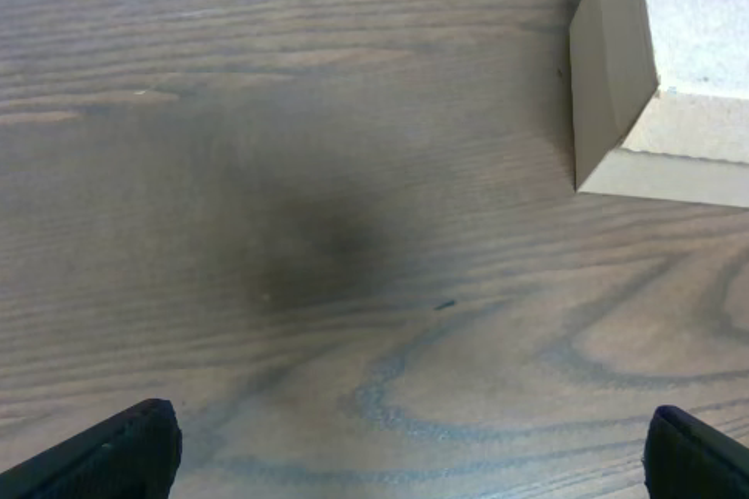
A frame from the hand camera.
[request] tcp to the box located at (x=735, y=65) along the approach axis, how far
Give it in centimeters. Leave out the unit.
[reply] 16.4
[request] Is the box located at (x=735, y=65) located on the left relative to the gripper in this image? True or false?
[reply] False.
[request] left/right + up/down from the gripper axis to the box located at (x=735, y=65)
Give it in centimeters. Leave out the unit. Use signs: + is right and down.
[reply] (14.6, -5.0)
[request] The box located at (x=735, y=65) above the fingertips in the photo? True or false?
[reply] True.
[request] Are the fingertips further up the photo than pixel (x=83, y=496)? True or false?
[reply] True.
